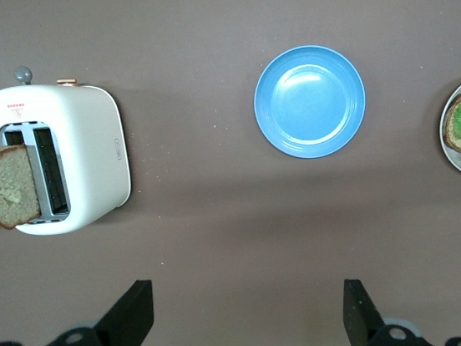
<question>Give a pixel on a toaster, and its distance along the optical axis in cm.</question>
<answer><84, 145>, 48 cm</answer>
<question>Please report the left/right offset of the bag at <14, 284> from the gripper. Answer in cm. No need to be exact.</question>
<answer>Bag not found.</answer>
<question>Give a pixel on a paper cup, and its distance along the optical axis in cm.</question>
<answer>No paper cup in view.</answer>
